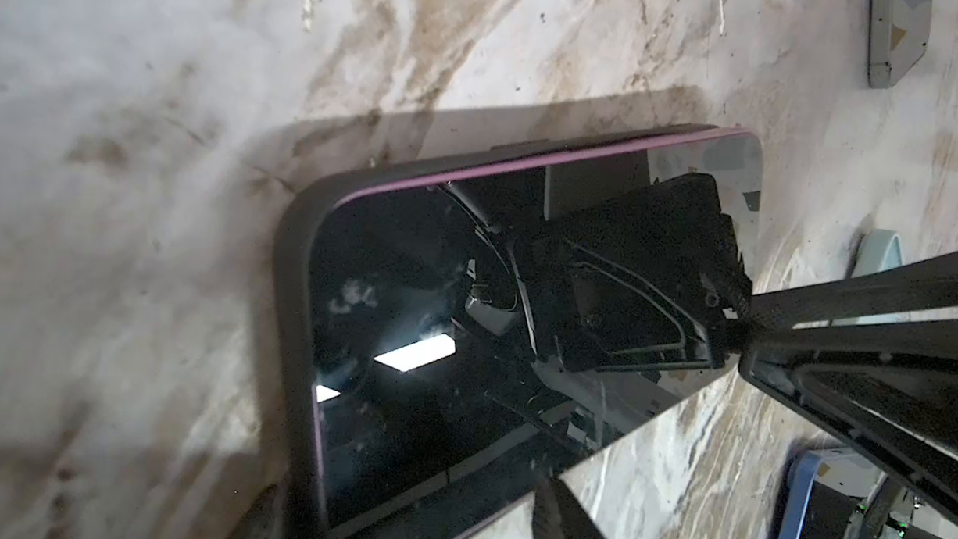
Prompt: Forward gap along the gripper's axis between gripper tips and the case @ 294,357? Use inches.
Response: 0.3 inches

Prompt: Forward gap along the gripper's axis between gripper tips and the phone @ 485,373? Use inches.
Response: 0.9 inches

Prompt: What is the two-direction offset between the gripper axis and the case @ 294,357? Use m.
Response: Left by 0.019 meters / up by 0.029 meters

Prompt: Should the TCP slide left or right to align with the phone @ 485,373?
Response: Right

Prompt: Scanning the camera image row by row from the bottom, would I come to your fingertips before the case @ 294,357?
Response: Yes

